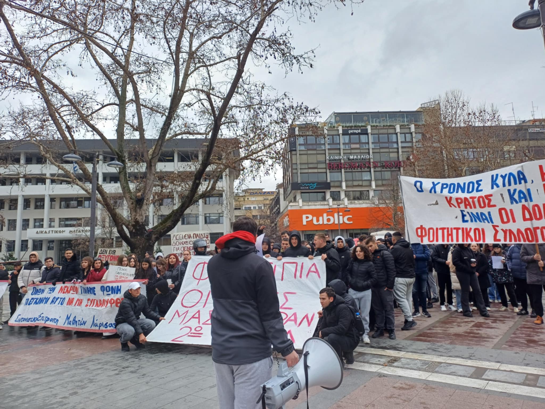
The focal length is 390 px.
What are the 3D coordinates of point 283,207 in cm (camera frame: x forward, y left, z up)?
(7012, -191, -61)

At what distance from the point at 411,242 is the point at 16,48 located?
1096cm

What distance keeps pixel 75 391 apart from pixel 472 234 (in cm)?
610

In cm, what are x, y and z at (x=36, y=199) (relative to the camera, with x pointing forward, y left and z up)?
(5028, 3077, 64)

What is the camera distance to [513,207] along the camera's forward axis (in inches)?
227

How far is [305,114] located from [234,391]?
1065cm

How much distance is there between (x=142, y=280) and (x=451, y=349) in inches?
249

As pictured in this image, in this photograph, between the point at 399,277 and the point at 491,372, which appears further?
the point at 399,277

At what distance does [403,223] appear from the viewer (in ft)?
119

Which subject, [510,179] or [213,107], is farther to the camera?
[213,107]

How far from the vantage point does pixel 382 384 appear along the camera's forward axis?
4.62 m

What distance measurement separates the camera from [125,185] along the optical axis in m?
12.4

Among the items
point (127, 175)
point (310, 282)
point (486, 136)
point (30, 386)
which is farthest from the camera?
point (486, 136)

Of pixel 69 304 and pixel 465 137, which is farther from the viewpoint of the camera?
pixel 465 137

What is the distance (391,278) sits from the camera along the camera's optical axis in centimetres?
707

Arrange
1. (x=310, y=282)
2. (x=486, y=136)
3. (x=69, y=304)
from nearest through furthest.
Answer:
1. (x=310, y=282)
2. (x=69, y=304)
3. (x=486, y=136)

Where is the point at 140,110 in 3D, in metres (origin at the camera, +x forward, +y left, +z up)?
(12.67, 4.35, 3.10)

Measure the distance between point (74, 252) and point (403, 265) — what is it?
8.23 m

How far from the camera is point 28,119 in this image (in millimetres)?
11930

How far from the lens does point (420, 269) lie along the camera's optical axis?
349 inches

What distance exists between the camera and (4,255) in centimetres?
4588

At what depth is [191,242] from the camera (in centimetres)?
1422

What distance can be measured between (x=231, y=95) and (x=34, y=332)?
24.9 ft
